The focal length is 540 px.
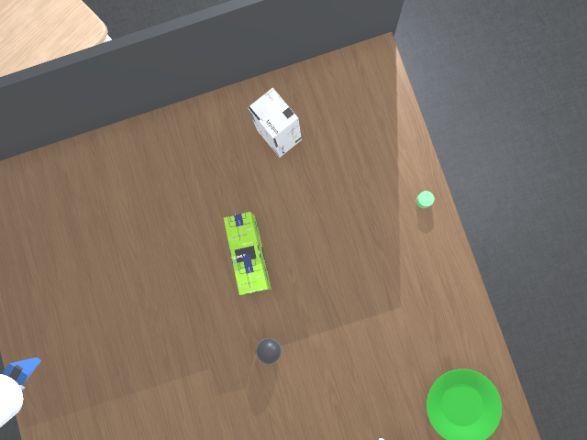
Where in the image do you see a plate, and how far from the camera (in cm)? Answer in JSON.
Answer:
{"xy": [464, 405], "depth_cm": 118.7}

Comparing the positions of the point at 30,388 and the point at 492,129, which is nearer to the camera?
the point at 30,388

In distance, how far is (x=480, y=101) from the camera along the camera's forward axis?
2.068 meters

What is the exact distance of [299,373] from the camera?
1.218 m

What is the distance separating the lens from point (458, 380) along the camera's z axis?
1.190 meters

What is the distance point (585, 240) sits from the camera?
6.510ft

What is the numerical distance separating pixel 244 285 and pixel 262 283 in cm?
3.9

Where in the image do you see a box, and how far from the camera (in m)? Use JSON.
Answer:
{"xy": [247, 253], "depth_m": 1.162}

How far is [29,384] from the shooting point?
4.097 feet

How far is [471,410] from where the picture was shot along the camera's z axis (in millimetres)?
1185

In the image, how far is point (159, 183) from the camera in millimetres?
1289

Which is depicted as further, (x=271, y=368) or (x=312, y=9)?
(x=271, y=368)

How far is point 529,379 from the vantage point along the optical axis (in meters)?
1.937

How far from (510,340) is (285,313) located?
1100 mm

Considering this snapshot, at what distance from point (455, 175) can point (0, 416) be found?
1692 mm

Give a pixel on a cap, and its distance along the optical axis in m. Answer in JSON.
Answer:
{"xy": [425, 199], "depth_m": 1.218}

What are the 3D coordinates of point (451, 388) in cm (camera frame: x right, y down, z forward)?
(34.8, 37.0, 119.3)

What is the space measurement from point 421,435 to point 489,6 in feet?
5.471

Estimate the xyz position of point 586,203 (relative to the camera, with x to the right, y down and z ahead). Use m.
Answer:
(1.081, -0.063, 2.000)

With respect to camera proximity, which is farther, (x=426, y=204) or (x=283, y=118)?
(x=426, y=204)
